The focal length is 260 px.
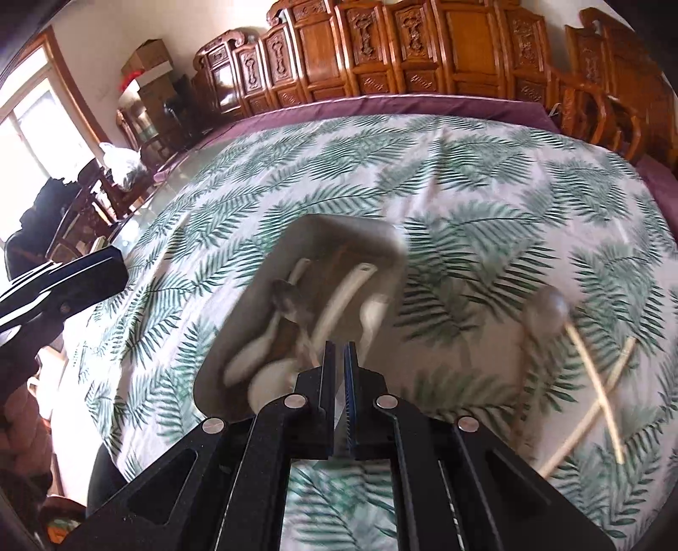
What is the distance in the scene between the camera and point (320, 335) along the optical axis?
0.702 ft

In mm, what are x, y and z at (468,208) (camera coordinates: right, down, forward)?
(158, -94, 276)

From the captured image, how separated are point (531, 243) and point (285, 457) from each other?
0.977 feet

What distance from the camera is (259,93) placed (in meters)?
1.159

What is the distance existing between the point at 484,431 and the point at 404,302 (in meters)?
0.174

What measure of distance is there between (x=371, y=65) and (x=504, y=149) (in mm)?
931

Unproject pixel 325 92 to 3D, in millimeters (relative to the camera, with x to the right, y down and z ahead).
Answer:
(-61, -969, 1040)

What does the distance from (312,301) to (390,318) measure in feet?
0.253

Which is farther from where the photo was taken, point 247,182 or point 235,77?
point 235,77

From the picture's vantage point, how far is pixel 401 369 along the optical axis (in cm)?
20.1

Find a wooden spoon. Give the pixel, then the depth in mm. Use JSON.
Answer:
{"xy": [547, 305], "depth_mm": 175}

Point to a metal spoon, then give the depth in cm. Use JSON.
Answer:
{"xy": [288, 301], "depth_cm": 23.5}

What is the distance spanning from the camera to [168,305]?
12.81 inches

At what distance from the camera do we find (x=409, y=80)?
2.776 ft

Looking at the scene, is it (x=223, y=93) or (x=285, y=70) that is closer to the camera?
(x=285, y=70)

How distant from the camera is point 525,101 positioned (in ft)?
2.121

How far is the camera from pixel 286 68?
0.999 metres

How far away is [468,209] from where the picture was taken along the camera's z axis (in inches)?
10.85

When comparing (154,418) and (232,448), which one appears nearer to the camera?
(232,448)

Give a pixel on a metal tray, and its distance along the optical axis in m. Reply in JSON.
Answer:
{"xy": [339, 224], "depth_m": 0.250}
